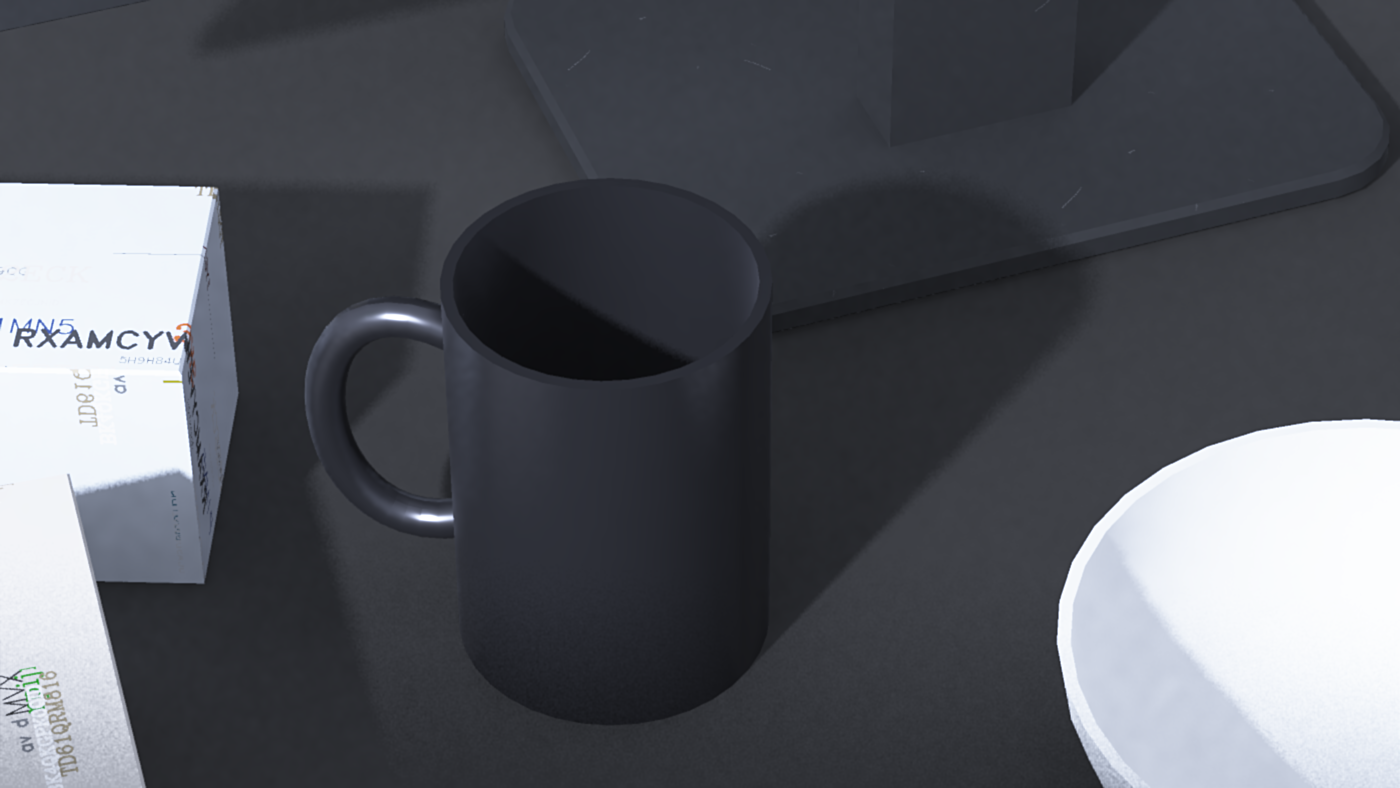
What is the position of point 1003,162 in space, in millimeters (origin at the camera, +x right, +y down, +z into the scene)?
(84, -64, 1190)

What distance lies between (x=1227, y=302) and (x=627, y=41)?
7.67 inches

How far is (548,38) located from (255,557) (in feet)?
0.716

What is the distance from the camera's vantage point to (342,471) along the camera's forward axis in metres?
1.048

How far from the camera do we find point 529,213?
102.4cm

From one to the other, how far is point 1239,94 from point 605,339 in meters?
0.246

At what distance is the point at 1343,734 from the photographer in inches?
40.57

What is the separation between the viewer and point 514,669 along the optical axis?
1.038 m

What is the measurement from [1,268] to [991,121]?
29.4 centimetres

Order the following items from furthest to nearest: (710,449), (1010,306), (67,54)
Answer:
(67,54) > (1010,306) > (710,449)

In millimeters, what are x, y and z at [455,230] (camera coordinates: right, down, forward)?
(-67, -45, 1184)

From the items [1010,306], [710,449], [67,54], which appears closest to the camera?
[710,449]

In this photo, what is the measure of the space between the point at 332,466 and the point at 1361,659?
0.837 ft

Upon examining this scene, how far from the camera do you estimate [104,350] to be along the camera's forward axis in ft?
3.404

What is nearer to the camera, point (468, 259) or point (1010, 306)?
point (468, 259)

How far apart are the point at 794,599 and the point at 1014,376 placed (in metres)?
0.104

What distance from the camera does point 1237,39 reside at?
1.232m

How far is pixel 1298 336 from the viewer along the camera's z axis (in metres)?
1.148

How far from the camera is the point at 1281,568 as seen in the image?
3.432 ft

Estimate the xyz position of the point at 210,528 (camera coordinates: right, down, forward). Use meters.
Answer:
(-0.124, 0.034, 1.086)

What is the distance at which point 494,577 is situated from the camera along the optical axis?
102.3cm

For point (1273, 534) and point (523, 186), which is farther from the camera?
point (523, 186)

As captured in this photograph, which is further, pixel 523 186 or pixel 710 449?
pixel 523 186
